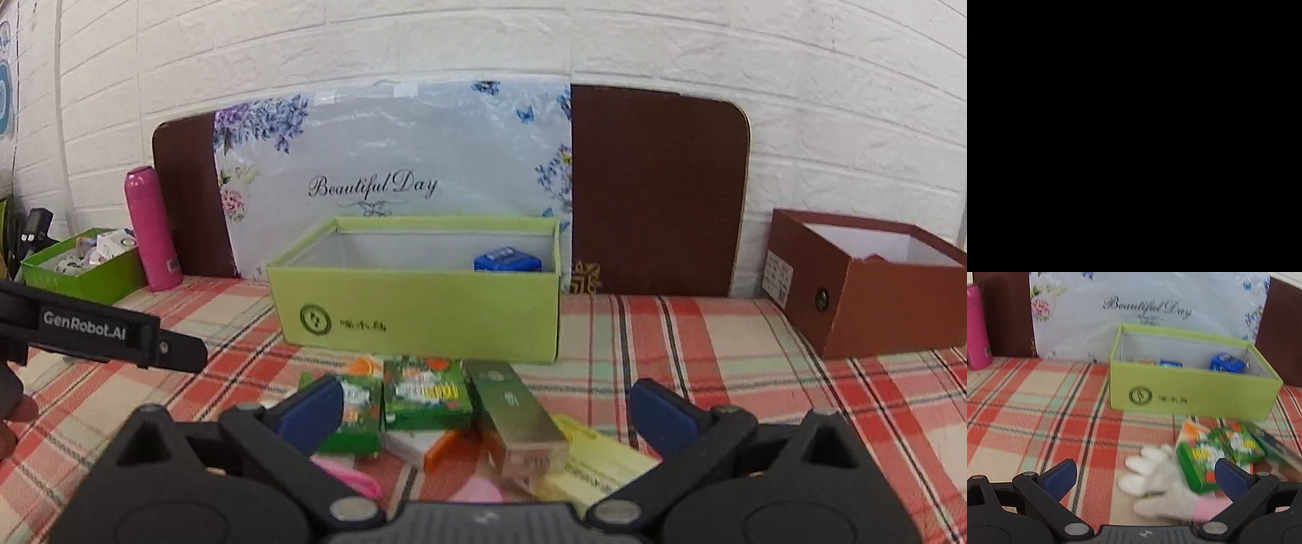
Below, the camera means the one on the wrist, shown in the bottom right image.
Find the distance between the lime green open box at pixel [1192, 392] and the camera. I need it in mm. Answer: 347 mm
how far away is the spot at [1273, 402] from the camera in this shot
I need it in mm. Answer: 351 mm
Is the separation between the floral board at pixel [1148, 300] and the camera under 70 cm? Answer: yes
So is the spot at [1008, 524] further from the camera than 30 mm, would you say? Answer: yes
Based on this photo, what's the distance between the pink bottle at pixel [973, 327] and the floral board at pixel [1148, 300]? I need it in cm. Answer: 38 cm
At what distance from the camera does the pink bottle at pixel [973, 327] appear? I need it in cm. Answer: 40 cm
